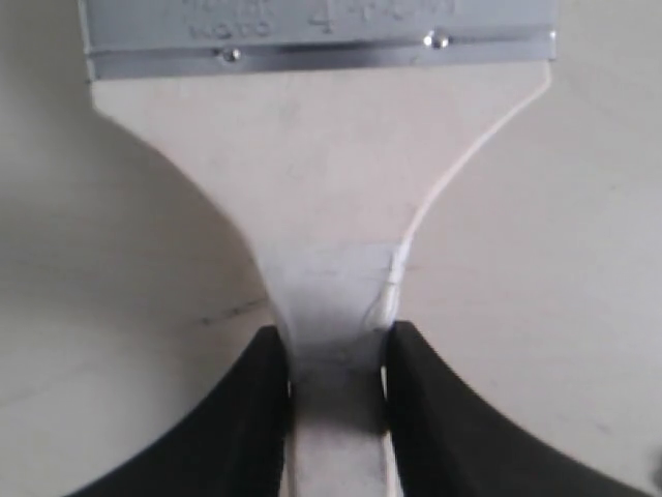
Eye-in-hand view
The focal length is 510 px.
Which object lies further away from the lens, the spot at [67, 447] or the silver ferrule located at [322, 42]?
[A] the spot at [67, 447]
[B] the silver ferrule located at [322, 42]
A
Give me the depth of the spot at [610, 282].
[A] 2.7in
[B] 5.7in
B
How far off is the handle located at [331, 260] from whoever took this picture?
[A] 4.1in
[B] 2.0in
A
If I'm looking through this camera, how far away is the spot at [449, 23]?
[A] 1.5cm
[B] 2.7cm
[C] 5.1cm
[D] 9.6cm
D
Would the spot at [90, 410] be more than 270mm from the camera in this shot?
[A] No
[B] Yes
A
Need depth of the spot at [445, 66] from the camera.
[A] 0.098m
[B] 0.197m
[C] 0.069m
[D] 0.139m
A
